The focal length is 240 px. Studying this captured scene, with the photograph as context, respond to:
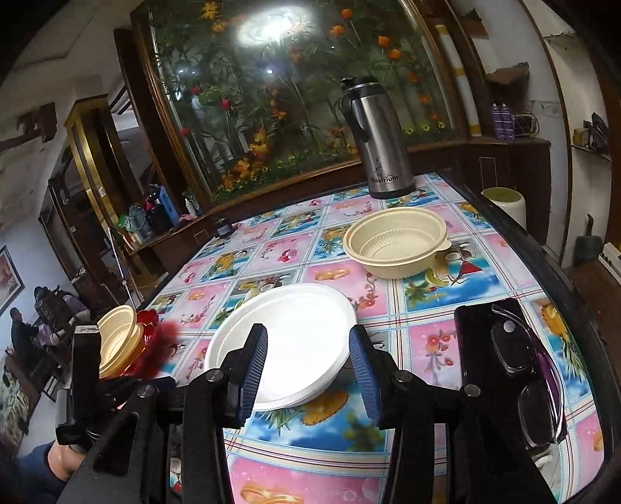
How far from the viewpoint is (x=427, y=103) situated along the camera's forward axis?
1.023m

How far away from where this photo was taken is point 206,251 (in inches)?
28.05

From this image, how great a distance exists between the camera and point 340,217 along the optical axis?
0.546m

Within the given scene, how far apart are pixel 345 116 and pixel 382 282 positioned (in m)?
0.365

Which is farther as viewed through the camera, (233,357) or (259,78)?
(259,78)

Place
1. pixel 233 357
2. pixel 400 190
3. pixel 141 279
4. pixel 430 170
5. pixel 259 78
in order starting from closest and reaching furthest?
pixel 233 357 < pixel 400 190 < pixel 430 170 < pixel 259 78 < pixel 141 279

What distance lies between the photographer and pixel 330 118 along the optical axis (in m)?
1.218

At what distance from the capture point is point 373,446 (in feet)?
0.459

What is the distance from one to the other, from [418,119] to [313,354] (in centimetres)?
145.8

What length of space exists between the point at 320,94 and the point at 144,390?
1.519m

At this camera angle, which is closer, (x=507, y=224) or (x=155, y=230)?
(x=507, y=224)

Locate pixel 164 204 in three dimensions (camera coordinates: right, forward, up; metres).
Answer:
(-1.169, 1.660, 0.521)

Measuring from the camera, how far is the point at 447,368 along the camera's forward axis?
0.169m

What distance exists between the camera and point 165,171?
151.6cm

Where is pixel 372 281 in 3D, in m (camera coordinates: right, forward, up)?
(0.088, 0.314, -0.018)

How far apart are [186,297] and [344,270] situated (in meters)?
0.352

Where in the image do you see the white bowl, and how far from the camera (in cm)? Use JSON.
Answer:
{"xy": [287, 341], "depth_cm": 25.4}

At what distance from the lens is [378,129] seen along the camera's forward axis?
456mm

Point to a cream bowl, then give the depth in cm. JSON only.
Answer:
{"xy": [396, 242], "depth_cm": 36.3}
